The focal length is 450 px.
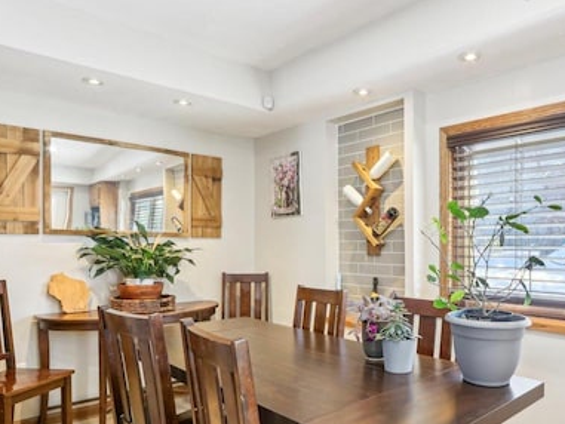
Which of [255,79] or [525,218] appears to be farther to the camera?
[255,79]

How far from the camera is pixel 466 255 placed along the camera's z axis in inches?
107

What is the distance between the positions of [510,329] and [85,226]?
309 centimetres

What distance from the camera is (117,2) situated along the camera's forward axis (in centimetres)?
274

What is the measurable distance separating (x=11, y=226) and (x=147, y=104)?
1224 millimetres

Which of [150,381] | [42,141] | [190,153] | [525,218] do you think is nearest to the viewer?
[150,381]

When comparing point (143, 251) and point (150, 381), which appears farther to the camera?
point (143, 251)

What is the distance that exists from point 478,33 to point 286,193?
7.20ft

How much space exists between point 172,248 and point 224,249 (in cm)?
61

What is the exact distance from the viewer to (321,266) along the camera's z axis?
3649 mm

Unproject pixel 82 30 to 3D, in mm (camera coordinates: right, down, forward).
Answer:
(-1114, -1025, 2860)

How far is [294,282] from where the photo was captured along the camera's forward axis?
3933 mm

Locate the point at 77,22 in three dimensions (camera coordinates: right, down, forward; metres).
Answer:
(-1.13, -1.06, 2.85)

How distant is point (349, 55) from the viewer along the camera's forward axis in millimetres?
2932

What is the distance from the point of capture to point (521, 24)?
6.56 ft

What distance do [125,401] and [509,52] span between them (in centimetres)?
242

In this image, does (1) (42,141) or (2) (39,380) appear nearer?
(2) (39,380)

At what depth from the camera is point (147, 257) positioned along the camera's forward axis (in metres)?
3.46

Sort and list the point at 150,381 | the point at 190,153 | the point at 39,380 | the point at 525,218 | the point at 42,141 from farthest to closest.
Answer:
the point at 190,153 → the point at 42,141 → the point at 39,380 → the point at 525,218 → the point at 150,381

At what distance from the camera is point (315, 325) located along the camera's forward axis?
253cm

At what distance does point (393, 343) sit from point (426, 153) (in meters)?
1.65

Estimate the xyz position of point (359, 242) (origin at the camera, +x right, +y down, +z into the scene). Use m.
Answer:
(0.60, 0.24, 3.42)

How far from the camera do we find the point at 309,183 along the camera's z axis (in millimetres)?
3807
